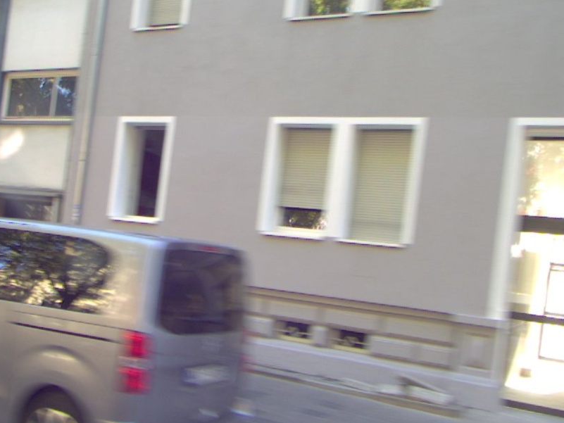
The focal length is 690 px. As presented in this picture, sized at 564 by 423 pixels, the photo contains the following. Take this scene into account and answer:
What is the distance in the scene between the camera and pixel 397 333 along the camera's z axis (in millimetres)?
10360

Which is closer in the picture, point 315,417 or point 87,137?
point 315,417

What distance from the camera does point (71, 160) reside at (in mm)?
12855

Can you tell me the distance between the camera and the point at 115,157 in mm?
12466

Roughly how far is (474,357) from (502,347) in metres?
0.38

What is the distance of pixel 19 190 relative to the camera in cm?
1358

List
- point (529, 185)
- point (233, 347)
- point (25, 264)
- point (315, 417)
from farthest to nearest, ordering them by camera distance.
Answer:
1. point (529, 185)
2. point (315, 417)
3. point (233, 347)
4. point (25, 264)

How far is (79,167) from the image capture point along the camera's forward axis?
12.8 meters

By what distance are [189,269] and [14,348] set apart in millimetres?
1417

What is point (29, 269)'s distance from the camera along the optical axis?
503cm

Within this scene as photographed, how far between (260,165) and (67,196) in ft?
13.0

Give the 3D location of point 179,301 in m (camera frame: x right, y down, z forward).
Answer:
(-0.71, 0.61, 4.80)

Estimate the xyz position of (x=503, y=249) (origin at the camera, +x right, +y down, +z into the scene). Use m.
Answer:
(2.92, 0.52, 9.95)

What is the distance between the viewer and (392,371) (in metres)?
10.3

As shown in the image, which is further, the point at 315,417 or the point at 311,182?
the point at 311,182

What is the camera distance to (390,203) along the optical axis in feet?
35.8

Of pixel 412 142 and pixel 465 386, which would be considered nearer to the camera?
pixel 465 386

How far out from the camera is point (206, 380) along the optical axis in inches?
205

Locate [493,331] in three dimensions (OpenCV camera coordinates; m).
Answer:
(2.80, 1.57, 9.83)

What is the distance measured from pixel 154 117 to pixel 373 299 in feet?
16.2

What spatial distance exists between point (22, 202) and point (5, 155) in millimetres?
991

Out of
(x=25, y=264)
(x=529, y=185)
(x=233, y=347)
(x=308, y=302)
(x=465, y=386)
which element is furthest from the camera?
(x=529, y=185)

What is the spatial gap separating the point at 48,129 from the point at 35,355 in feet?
31.2
